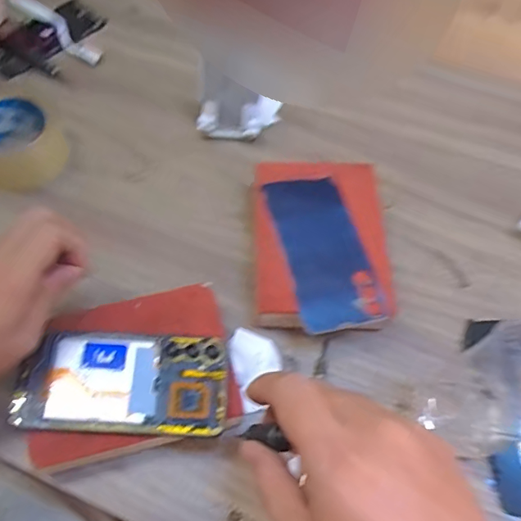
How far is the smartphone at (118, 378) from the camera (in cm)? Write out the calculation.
Edge pixels: (17, 380), (226, 388)
Physical size parallel to the image plane: about 15.9 cm
Apparent size = sqrt((226 - 17)^2 + (388 - 380)^2) = 209 px
Focal length: about 480 px
Distance = focal length * physical size / apparent size = 480 * 15.9 / 209 = 36.5 cm
